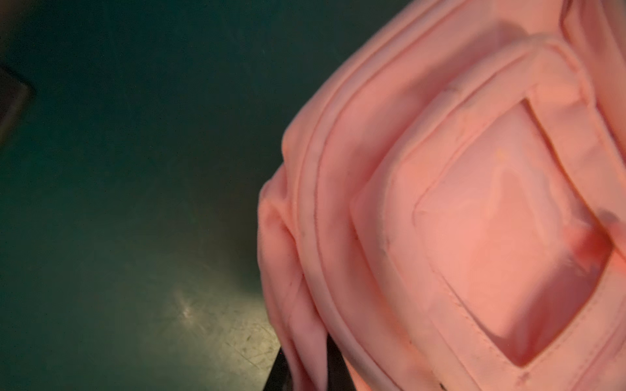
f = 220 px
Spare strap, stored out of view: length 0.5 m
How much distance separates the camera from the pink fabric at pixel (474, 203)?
9.7 cm.
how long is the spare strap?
0.5 m
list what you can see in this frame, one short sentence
There's a pink fabric bag with a clear window pocket, a dark green surface, black gripper tips at the bottom edge and a dark object at the left edge.
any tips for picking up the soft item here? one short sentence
Pinch a fold or seam of the fabric firmly and lift slowly, since it's soft and will sag.
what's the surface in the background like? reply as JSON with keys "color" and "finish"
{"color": "dark green", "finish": "smooth, slightly shiny"}
